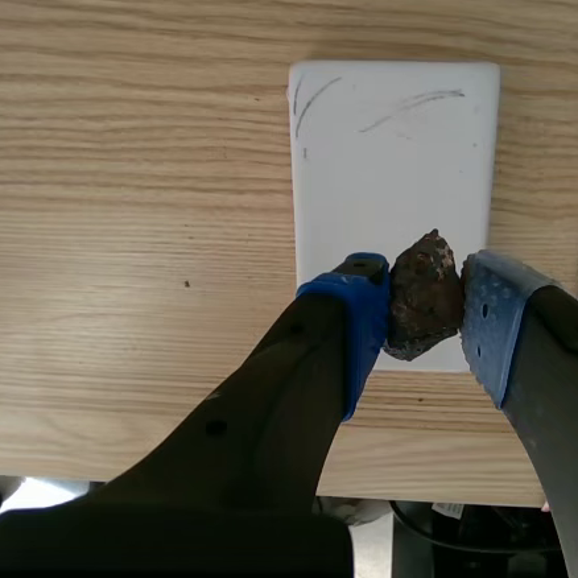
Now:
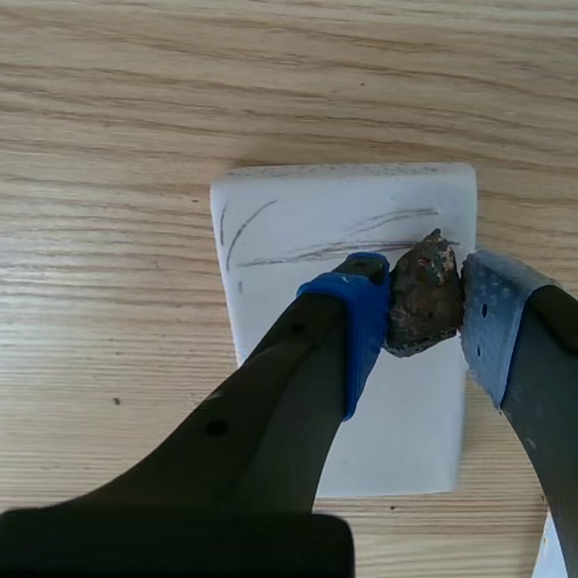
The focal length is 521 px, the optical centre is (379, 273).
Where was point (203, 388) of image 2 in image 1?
[258, 273]
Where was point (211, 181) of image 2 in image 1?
[271, 82]
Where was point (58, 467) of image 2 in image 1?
[136, 349]
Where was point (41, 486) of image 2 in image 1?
[121, 368]
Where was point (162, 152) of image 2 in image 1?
[235, 59]
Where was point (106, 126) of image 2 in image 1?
[194, 38]
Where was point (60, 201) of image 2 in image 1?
[155, 102]
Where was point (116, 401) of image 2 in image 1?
[187, 284]
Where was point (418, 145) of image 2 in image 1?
[434, 47]
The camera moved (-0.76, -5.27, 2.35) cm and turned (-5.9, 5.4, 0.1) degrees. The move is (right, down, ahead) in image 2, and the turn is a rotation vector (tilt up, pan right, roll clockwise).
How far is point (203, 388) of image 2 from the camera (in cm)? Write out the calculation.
Same point in image 1: (258, 273)
Lens distortion: small
Without the rotation = (258, 273) rotated by (5.9, -5.4, -0.1) degrees = (204, 219)
Disparity in y = 219 - 388 = -169 px
Pixels from centre = 219 - 273 = -54 px
Depth = (focal length * move down - pixels from centre * move ahead) / disparity = (521 * (-5.27) - (-54) * 2.35) / (-169) = (-2745.67 - (-126.9)) / (-169) = -2618.77 / (-169) = 15.5 cm
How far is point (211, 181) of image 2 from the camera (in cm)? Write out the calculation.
Same point in image 1: (271, 82)
Lens distortion: small
Without the rotation = (271, 82) rotated by (5.9, -5.4, -0.1) degrees = (212, 13)
Disparity in y = 13 - 181 = -168 px
Pixels from centre = 13 - 273 = -260 px
Depth = (focal length * move down - pixels from centre * move ahead) / disparity = (521 * (-5.27) - (-260) * 2.35) / (-168) = (-2745.67 - (-611)) / (-168) = -2134.67 / (-168) = 12.7 cm
